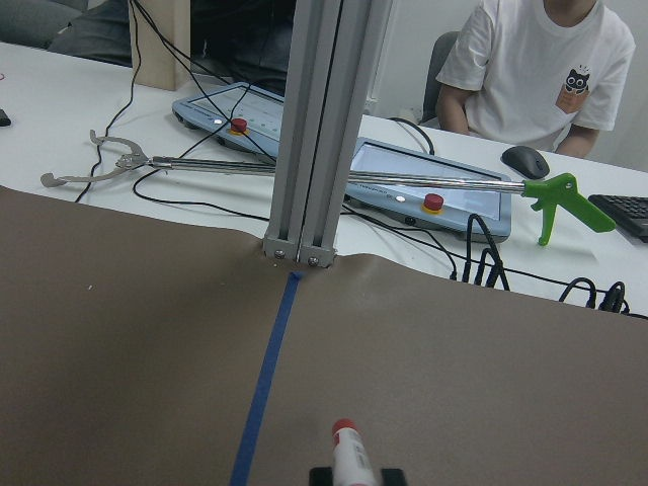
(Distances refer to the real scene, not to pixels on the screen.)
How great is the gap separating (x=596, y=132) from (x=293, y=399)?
1.375 meters

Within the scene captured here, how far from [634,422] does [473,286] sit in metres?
0.174

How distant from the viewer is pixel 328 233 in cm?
43.0

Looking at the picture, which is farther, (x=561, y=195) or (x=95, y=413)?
(x=561, y=195)

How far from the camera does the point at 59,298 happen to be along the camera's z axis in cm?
37.4

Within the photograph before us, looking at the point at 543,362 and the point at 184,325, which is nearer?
the point at 184,325

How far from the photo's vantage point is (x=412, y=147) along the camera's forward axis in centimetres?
99.4

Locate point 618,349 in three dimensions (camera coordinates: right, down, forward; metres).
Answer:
(0.275, 0.098, 0.438)

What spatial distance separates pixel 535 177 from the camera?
94.8cm

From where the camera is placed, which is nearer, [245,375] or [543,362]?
[245,375]

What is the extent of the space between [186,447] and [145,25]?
0.913 meters

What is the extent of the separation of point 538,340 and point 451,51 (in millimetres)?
1170

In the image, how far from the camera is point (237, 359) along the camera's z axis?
0.355 meters

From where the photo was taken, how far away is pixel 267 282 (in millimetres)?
428

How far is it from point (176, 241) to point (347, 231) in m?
0.308

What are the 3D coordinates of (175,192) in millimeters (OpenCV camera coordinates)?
(-226, -80, 718)

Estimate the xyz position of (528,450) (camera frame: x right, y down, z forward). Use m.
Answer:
(0.146, 0.147, 0.336)

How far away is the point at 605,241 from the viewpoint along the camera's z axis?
0.808m

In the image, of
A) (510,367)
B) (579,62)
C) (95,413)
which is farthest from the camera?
(579,62)

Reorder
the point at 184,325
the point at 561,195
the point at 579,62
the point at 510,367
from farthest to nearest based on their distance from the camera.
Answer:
the point at 579,62, the point at 561,195, the point at 510,367, the point at 184,325

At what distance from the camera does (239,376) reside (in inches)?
13.55

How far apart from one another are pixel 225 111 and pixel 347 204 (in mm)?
334

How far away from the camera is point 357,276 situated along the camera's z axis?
1.485 feet
